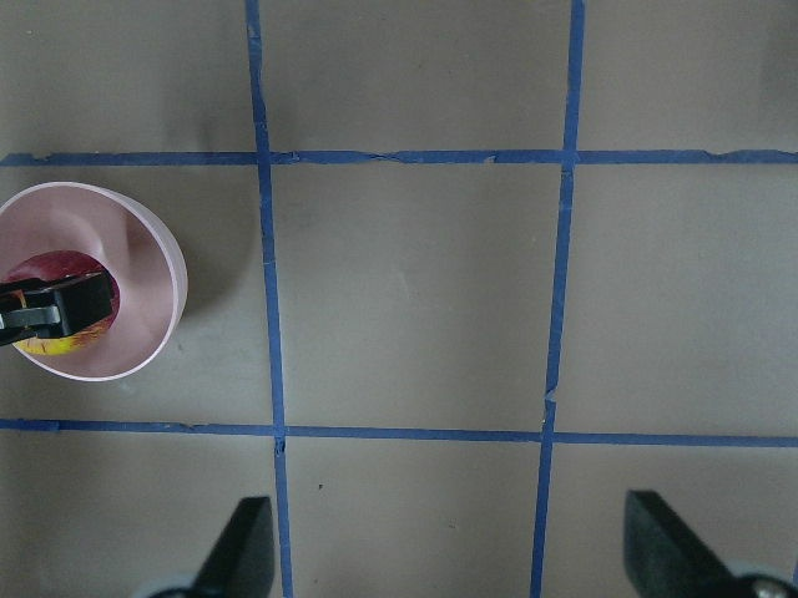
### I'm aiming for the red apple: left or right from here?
Left, that's it.

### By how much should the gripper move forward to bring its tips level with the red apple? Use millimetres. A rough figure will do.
Close to 257 millimeters.

